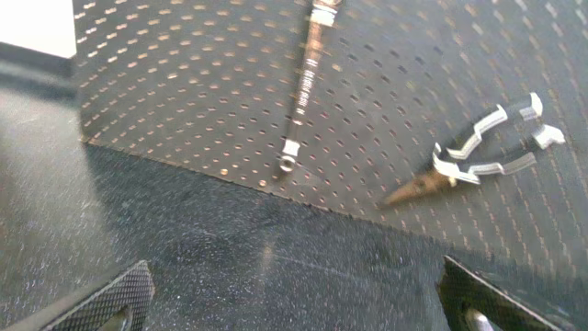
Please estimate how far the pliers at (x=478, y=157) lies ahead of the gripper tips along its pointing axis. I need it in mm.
234 millimeters.
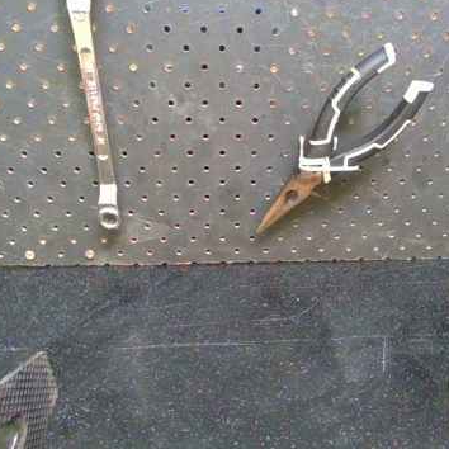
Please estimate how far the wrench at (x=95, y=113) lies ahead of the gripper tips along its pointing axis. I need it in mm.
224 millimeters.
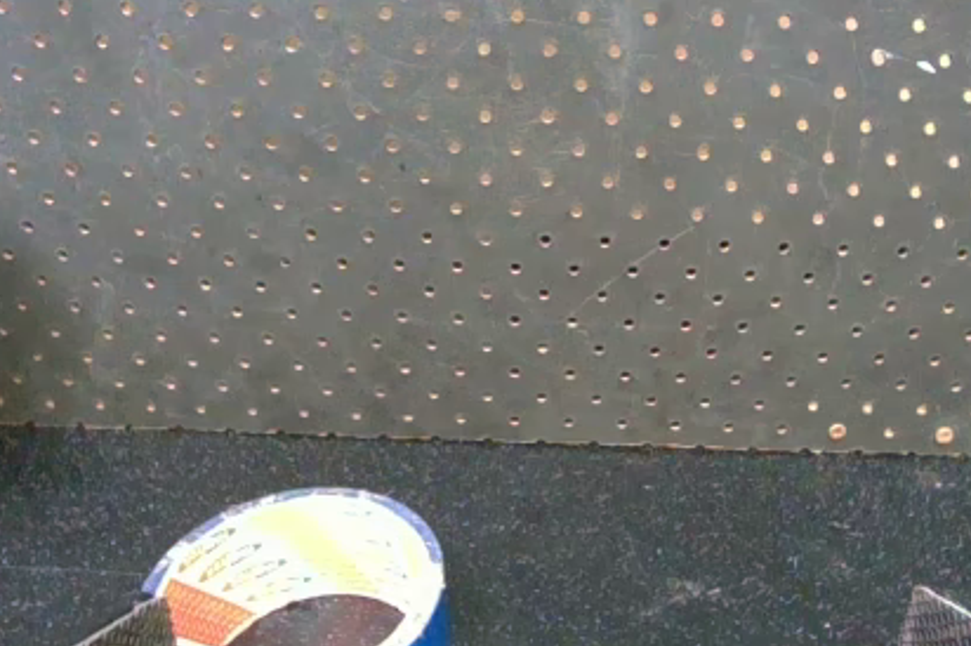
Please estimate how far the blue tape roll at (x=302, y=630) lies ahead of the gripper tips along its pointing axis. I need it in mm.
129 millimeters.
